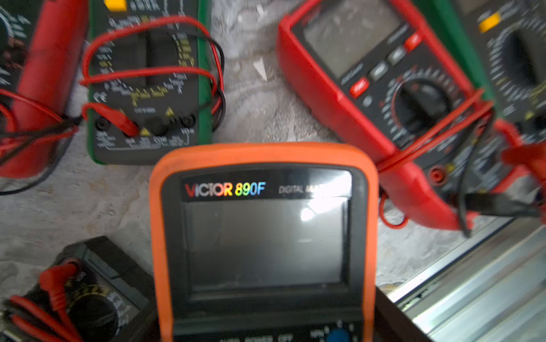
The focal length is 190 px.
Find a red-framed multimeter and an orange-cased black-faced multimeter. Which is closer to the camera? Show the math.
Red-framed multimeter: pixel (368, 67), depth ≈ 11.8 cm
Orange-cased black-faced multimeter: pixel (264, 214), depth ≈ 5.8 cm
Comparison: 5.8 < 11.8
Answer: orange-cased black-faced multimeter
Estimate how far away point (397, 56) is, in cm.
11.7
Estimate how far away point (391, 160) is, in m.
0.115
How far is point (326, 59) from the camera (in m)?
0.118
